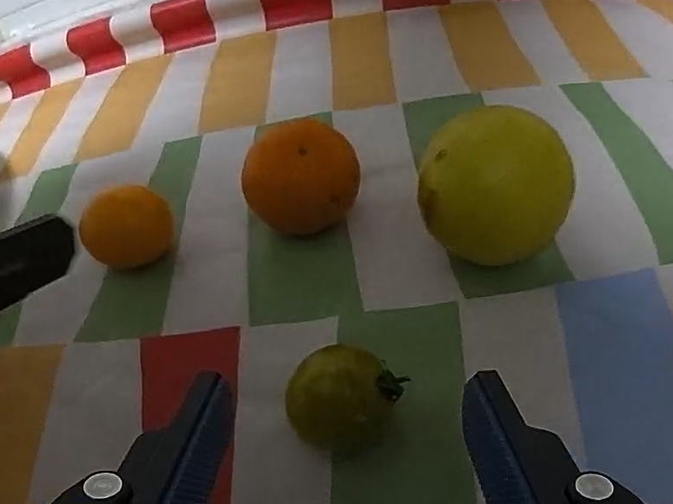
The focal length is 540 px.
By true physical size, the smaller of the small orange fruit @ <297, 168> and the green tomato @ <341, 394> is the green tomato.
In the photo, the green tomato @ <341, 394> appears, relative to the big yellow-green fruit @ <496, 179>, more to the left.
In the image, the big yellow-green fruit @ <496, 179> is, relative to the small orange fruit @ <297, 168>, on the right.
Vertical direction in the photo, the green tomato @ <341, 394> to the small orange fruit @ <297, 168>: up.
the on-screen vertical direction for getting the green tomato @ <341, 394> to the big yellow-green fruit @ <496, 179> is up
